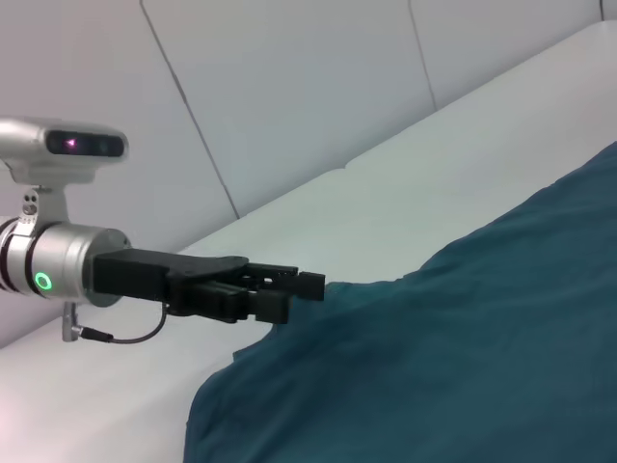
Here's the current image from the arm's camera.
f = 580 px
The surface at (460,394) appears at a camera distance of 15.4 inches.
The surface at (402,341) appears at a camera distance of 17.8 inches.
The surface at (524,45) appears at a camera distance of 40.9 inches.
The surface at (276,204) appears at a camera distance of 34.2 inches.
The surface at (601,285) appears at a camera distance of 17.4 inches.
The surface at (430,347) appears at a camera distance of 17.1 inches.
